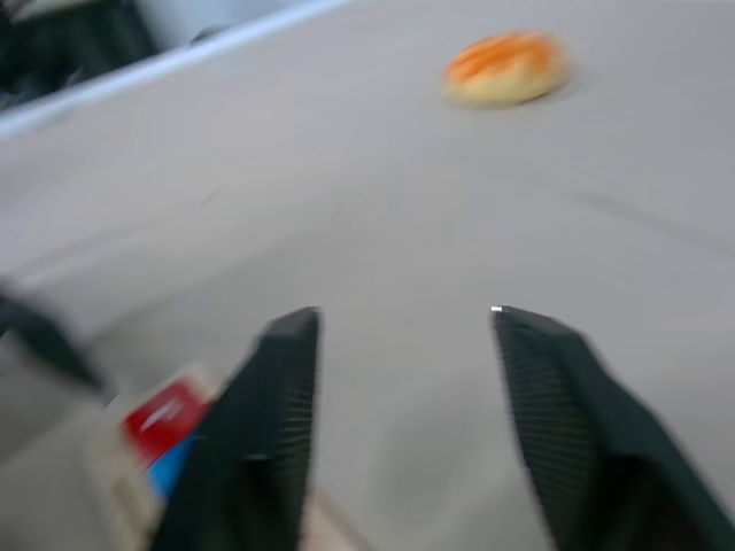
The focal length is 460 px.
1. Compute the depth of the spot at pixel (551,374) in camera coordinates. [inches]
2.9 in
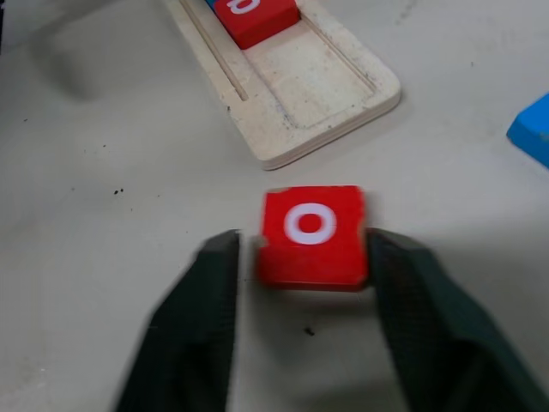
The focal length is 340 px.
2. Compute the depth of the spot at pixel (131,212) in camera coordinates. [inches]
5.1 in
